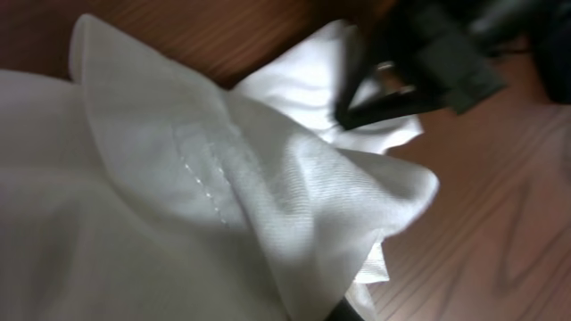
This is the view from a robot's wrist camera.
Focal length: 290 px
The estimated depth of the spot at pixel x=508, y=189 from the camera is 27.8 cm.
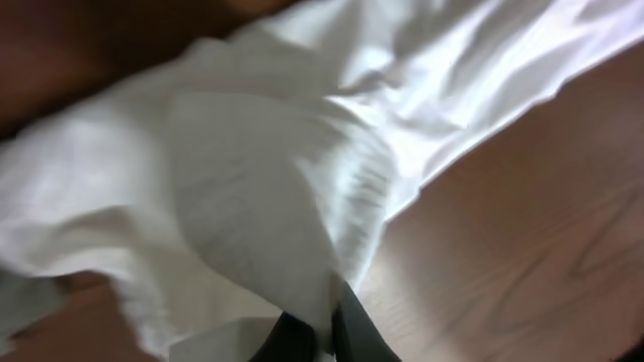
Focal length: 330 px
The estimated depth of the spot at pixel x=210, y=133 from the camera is 17.5 cm.
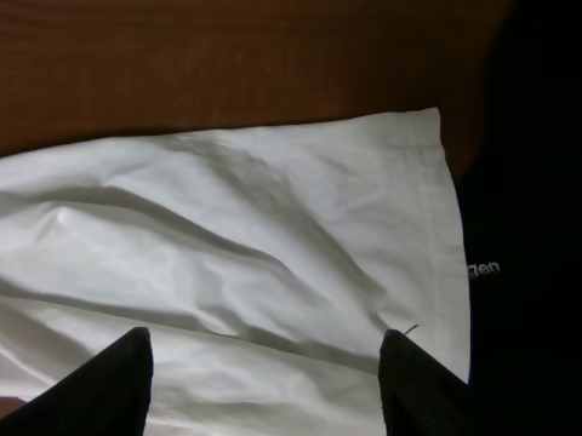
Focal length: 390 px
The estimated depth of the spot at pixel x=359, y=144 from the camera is 26.1 cm.
